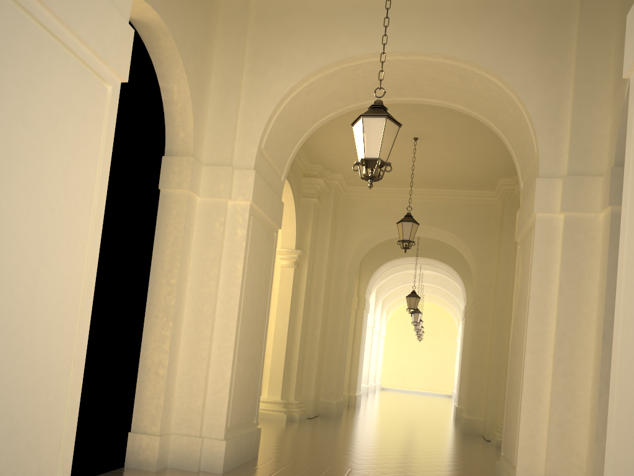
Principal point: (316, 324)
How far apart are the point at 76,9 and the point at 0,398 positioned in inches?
101

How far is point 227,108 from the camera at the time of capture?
729 cm

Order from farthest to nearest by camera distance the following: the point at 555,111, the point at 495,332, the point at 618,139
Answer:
the point at 495,332 > the point at 555,111 > the point at 618,139

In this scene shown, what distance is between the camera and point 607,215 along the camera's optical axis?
6061mm

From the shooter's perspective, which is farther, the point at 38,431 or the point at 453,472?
the point at 453,472

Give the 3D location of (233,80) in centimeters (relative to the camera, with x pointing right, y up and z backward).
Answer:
(-112, 328, -731)

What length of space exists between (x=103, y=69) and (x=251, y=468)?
17.1 feet

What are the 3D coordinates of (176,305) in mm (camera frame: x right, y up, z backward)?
(-1798, 239, -6922)

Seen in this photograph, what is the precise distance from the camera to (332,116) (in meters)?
8.50

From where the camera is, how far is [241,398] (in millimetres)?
7548

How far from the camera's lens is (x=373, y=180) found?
534 centimetres

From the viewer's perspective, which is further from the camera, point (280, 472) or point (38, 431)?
point (280, 472)

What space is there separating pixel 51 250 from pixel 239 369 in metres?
4.01

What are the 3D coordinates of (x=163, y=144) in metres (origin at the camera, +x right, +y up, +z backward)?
(-1.99, 2.34, -7.03)

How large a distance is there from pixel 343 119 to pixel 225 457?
757 cm

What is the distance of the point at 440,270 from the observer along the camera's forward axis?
24.6 metres

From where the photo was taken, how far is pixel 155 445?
6723 millimetres

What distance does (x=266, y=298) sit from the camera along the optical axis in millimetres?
8291

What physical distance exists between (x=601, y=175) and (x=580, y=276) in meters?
1.19

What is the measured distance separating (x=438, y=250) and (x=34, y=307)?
57.1 feet

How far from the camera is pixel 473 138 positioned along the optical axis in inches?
456

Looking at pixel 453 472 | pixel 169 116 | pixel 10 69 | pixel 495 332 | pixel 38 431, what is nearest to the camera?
pixel 10 69
